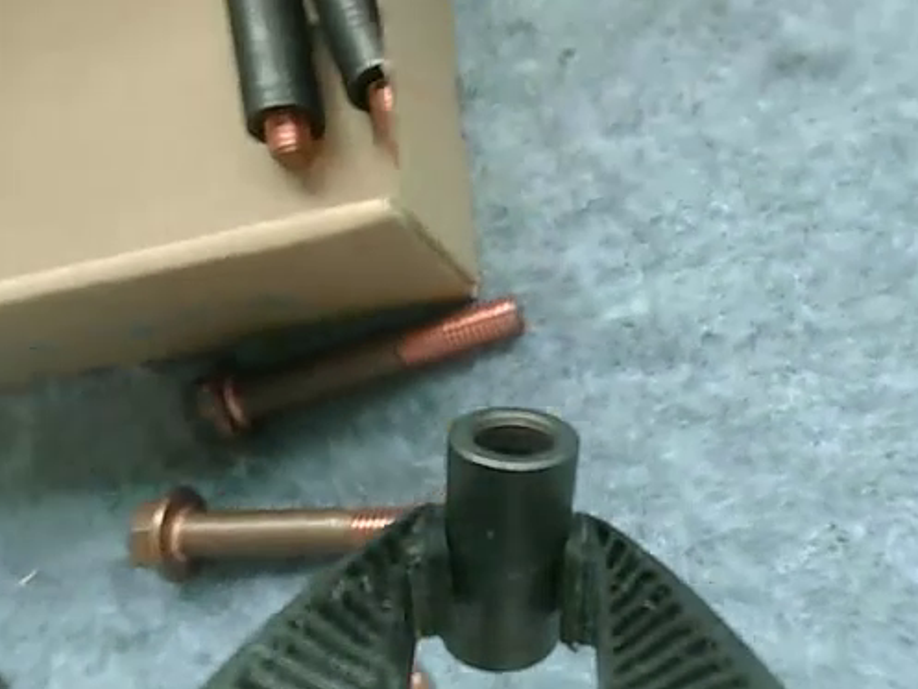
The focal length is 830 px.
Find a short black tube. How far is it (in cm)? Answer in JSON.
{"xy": [510, 525], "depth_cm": 11.2}
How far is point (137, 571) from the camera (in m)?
0.193
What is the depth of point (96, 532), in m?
0.196
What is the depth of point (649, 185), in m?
0.184
